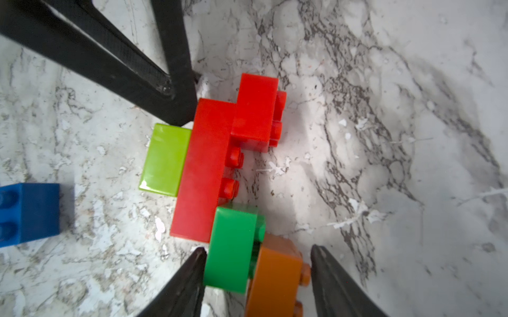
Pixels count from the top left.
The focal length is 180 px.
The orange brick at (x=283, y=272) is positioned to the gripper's right.
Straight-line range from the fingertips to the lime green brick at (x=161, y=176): 6.3 cm.
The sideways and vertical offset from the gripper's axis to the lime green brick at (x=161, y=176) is 4.6 cm left and 4.1 cm up.
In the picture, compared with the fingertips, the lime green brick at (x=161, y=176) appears higher.
